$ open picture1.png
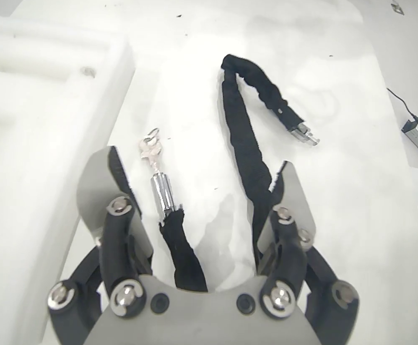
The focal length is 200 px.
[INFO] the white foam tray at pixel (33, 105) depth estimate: 18.2 centimetres.
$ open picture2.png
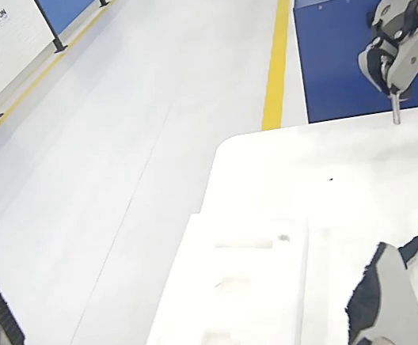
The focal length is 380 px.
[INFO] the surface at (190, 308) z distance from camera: 52.8 centimetres.
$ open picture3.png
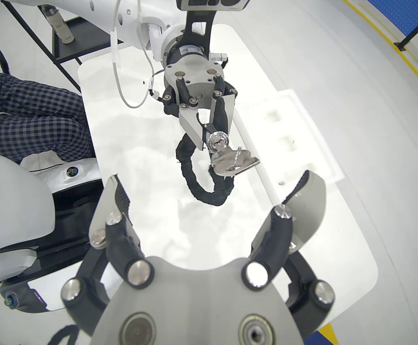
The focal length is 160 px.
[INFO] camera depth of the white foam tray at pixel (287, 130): 44.6 centimetres.
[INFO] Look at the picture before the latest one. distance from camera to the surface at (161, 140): 220.8 centimetres.
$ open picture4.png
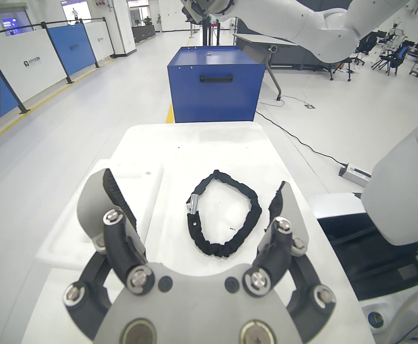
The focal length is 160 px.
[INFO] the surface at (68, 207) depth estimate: 36.1 centimetres.
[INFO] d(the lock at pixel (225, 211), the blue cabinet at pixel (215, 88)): 55.5 centimetres.
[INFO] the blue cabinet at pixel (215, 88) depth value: 67.8 centimetres.
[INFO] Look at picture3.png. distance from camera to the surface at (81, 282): 6.1 centimetres.
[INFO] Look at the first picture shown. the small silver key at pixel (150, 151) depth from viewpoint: 21.4 centimetres.
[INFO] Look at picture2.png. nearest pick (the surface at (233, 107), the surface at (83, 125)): The surface at (233, 107).
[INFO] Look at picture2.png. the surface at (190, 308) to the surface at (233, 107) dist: 182.2 centimetres.
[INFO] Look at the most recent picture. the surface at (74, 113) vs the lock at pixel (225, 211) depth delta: 183.0 centimetres.
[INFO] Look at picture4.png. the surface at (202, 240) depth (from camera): 31.6 centimetres.
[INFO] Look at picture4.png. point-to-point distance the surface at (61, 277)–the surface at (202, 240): 28.5 centimetres.
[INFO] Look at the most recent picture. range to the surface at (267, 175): 47.5 centimetres.
